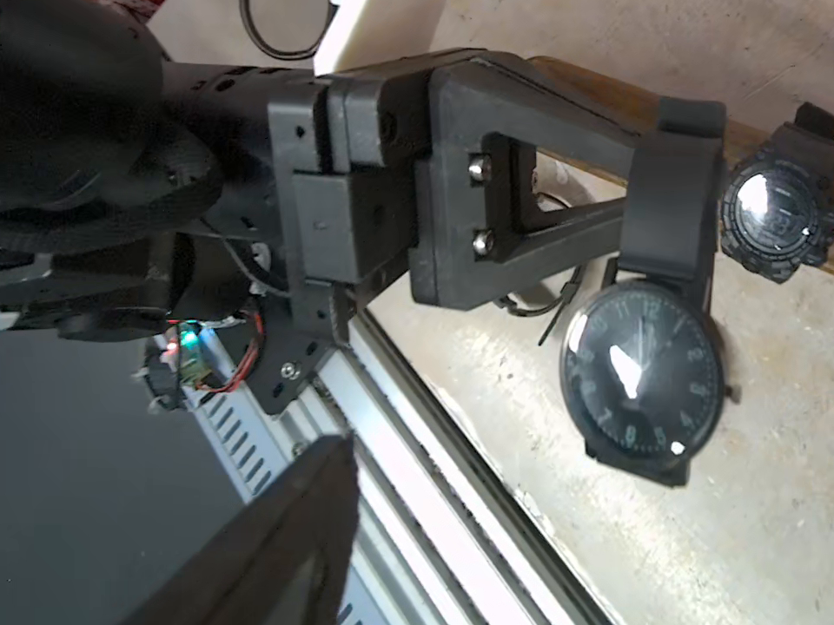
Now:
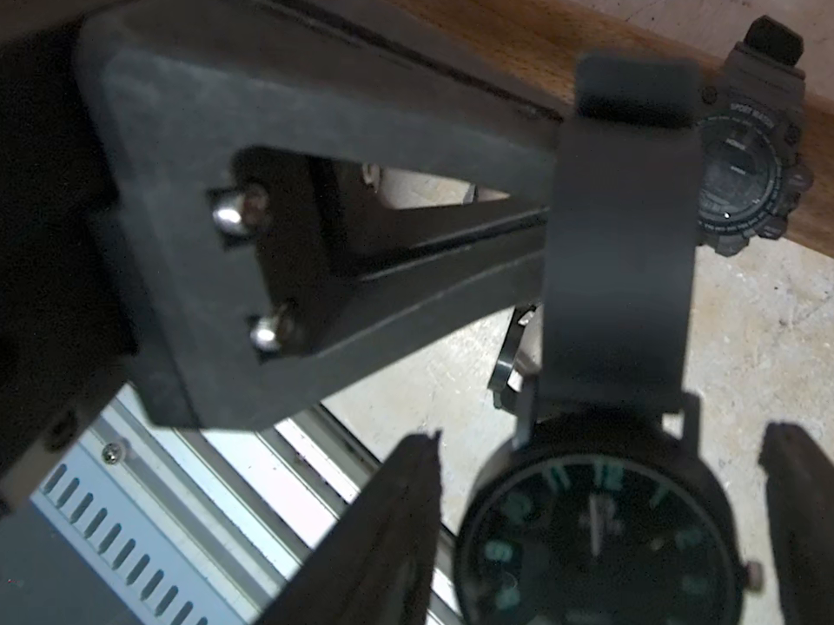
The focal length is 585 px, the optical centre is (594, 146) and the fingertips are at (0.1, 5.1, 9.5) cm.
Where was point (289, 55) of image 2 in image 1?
[514, 92]
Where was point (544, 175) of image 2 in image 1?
[628, 159]
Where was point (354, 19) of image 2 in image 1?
[541, 82]
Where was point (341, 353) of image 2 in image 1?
[515, 264]
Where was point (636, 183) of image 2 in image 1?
[678, 153]
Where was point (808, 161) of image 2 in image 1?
out of view
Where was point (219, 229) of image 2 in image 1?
[470, 175]
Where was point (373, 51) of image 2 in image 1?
[550, 96]
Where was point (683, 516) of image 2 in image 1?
[692, 339]
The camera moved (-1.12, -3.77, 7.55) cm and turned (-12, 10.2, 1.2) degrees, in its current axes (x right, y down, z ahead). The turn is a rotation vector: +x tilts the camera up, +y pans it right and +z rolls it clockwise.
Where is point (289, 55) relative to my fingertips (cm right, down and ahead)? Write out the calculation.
In image 1: (514, 92)
Lens distortion: small
With the camera's turn undone = (514, 92) rotated by (12, -10.2, -1.2) degrees = (395, -38)
Parallax in x = 395 − 289 = 106 px
Pixels from centre = 395 − 594 = -199 px
Depth = (focal length × move right − pixels from centre × move ahead) / parallax = (585 × (-1.12) − (-199) × 7.55) / 106 = (-655.2 − (-1502.45)) / 106 = 847.25 / 106 = 8.0 cm
Right of the camera = (x − centre x) × depth / focal length = (289 − 594) × 8.0 / 585 = -4.2 cm
Down from the camera = (y − centre y) × depth / focal length = (55 − 146) × 8.0 / 585 = -1.2 cm
Offset = (right, down, depth) − fingertips = (-4.2, -1.2, 8.0) − (0.1, 5.1, 9.5) = (-4.3, -6.3, -1.5) cm
Would the fingertips close on that exact spot? no
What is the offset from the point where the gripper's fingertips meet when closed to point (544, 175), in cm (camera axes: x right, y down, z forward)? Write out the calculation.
In image 1: (628, 159)
Lens distortion: small
With the camera's turn undone = (628, 159) rotated by (12, -10.2, -1.2) degrees = (522, 35)
Parallax in y = 35 − 175 = -140 px
Pixels from centre = 35 − 146 = -111 px
Depth = (focal length × move down − pixels from centre × move ahead) / parallax = (585 × (-3.77) − (-111) × 7.55) / (-140) = (-2205.45 − (-838.05)) / (-140) = -1367.4 / (-140) = 9.8 cm
Right of the camera = (x − centre x) × depth / focal length = (544 − 594) × 9.8 / 585 = -0.8 cm
Down from the camera = (y − centre y) × depth / focal length = (175 − 146) × 9.8 / 585 = 0.5 cm
Offset = (right, down, depth) − fingertips = (-0.8, 0.5, 9.8) − (0.1, 5.1, 9.5) = (-0.9, -4.6, 0.3) cm
Would the fingertips close on that exact spot? no
